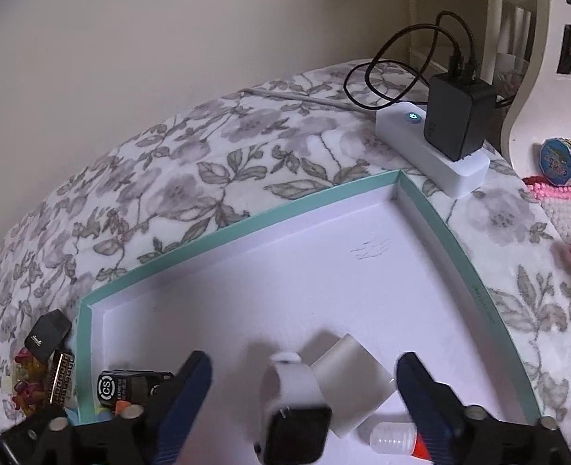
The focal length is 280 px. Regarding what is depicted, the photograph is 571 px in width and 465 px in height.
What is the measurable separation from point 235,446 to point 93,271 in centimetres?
22.9

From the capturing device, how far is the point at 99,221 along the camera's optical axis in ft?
0.965

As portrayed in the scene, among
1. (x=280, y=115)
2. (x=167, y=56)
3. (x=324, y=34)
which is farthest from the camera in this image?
(x=324, y=34)

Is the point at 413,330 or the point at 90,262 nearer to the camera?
the point at 413,330

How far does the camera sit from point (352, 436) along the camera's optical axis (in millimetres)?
124

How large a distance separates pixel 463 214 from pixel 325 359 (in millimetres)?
160

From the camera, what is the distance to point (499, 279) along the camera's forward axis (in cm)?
15.6

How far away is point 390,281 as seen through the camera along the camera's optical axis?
6.89 inches

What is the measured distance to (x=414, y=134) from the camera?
22.0cm

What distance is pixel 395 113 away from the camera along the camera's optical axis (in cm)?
24.2

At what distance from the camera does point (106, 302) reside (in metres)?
0.206

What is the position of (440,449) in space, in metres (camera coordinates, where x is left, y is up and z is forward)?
(-0.044, -0.059, 0.053)

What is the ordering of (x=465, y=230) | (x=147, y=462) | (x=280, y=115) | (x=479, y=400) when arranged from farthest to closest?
(x=280, y=115)
(x=465, y=230)
(x=479, y=400)
(x=147, y=462)

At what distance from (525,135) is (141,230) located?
413 millimetres

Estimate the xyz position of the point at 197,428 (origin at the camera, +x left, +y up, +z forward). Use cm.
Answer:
(6.0, -12.3, 14.3)

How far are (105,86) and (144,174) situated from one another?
0.209 meters

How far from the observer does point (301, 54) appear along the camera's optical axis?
402 millimetres

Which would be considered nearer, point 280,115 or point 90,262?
point 90,262

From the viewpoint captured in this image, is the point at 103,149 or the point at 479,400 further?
the point at 103,149

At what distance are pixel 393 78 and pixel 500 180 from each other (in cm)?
22.6

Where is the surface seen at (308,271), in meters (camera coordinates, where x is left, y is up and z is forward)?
(-0.016, -0.026, 0.193)

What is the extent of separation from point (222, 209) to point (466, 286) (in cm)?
20.1

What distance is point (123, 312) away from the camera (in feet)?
0.686
